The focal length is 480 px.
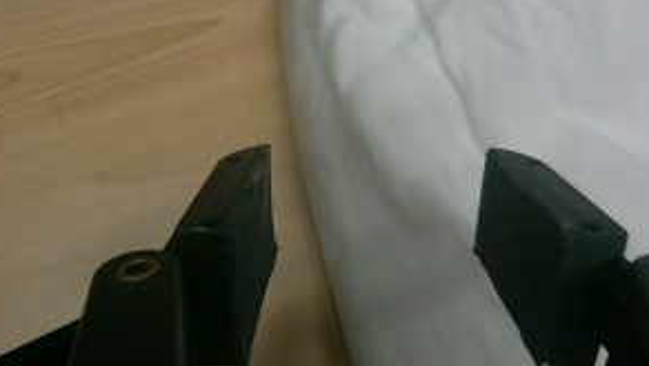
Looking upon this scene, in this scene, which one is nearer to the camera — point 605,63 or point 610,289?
point 610,289

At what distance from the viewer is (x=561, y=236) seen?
0.243ft

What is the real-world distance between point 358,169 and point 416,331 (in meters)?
0.05

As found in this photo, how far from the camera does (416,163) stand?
0.16m

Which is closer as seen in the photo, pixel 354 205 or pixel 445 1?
pixel 354 205

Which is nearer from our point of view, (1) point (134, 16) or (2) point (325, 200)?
(2) point (325, 200)

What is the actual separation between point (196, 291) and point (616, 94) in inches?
6.91

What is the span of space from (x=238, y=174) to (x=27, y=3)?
0.497 ft

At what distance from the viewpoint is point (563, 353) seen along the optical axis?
78mm

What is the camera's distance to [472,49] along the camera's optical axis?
18.8 centimetres

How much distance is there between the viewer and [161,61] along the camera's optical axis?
0.18 metres

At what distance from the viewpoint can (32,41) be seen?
178 mm

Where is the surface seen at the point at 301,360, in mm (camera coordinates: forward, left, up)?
(133, 6, -49)

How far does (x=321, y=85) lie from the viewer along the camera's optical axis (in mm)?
175

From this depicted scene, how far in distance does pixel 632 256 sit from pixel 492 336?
2.15 inches

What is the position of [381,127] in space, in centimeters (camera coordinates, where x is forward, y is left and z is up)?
(16.8, -2.0, 1.9)

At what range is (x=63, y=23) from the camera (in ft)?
0.60

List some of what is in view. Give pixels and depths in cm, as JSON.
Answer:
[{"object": "dress", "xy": [541, 80], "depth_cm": 18.2}]
